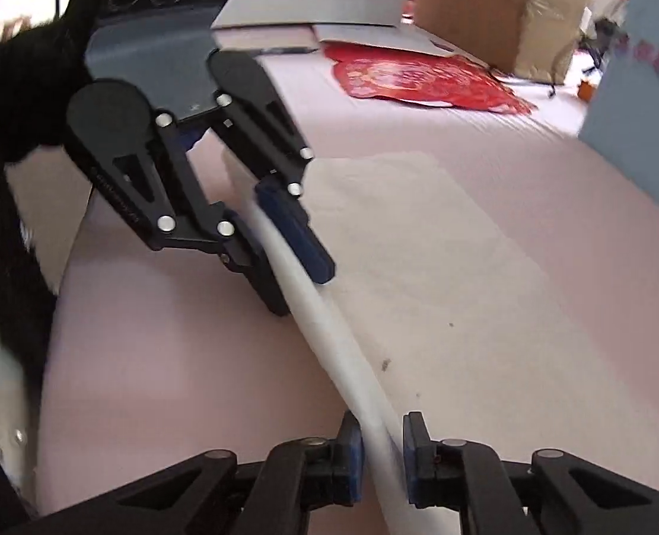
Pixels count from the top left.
Input: Compare point x=399, y=36 with point x=207, y=325: which one is closer to the camera?
Output: Point x=207, y=325 is in front.
Input: Taking point x=263, y=198 as the reference, how far behind it is point x=655, y=185 in depth?
Output: 0.152 metres farther.
Input: Which would the camera see as farther away: point x=180, y=31 or point x=85, y=37?
Output: Farther: point x=180, y=31
Input: Can you tell how far point x=476, y=15 is from the camera?
Output: Point x=476, y=15 sits about 0.692 metres away.
